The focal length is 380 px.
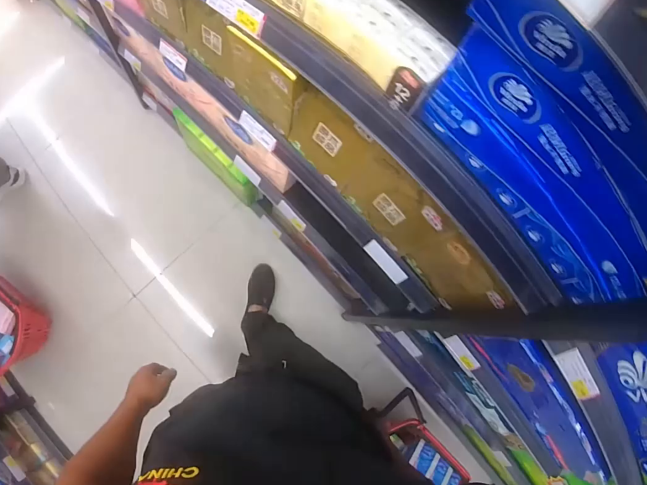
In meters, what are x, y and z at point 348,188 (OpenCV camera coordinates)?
(0.045, -0.091, 0.649)

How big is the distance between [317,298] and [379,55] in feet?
3.73

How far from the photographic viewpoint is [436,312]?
0.71 metres

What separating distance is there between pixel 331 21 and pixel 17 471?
4.896 ft

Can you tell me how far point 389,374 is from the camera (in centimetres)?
147.7

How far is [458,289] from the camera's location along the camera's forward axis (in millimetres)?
593

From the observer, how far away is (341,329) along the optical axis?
146.9 centimetres

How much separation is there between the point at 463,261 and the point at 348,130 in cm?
25.1

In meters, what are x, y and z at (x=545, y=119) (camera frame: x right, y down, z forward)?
(0.201, -0.098, 0.280)

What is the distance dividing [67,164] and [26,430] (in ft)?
7.53

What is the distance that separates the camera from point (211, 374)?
1214 millimetres

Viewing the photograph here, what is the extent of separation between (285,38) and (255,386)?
0.45 metres

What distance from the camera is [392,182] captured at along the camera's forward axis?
54.5cm

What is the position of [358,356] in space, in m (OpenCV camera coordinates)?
(0.160, 0.467, 1.536)

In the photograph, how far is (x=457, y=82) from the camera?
0.33 metres

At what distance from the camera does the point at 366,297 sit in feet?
3.53

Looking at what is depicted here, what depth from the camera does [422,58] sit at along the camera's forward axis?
330 mm
